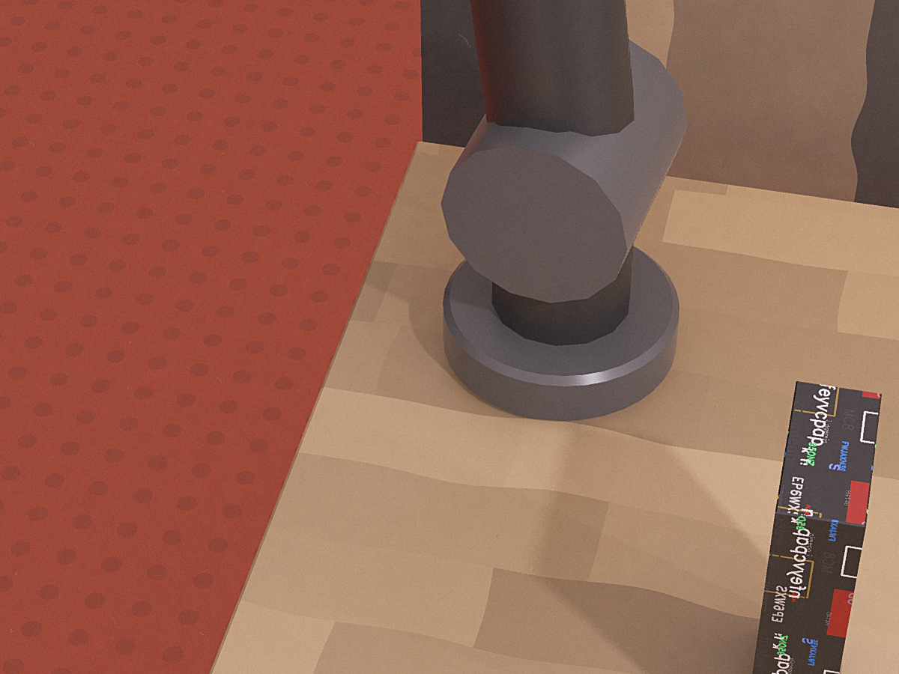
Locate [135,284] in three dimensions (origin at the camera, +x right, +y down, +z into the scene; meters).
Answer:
(-0.371, -0.062, 2.654)

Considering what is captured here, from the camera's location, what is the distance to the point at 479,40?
45.37 inches

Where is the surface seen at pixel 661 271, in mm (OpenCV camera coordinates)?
(123, -38, 1303)

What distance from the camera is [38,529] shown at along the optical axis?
2369 millimetres

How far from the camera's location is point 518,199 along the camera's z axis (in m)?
1.17

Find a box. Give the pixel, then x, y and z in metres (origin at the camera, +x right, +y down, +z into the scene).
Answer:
(817, 530), at (0.160, 0.084, 0.974)

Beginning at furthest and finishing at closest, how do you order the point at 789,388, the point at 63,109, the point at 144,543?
the point at 63,109 > the point at 144,543 > the point at 789,388

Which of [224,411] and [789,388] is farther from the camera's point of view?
[224,411]

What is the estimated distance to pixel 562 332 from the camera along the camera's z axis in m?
1.25

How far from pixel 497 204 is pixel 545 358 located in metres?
0.11

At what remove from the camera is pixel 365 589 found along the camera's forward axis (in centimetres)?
117.2

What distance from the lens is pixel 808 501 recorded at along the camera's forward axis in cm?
97.6

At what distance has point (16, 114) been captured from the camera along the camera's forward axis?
289.6 centimetres

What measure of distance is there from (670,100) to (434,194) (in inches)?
9.24

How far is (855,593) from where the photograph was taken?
1169 mm

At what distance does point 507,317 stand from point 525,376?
40 mm

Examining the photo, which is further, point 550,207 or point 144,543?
point 144,543

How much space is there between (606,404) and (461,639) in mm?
178
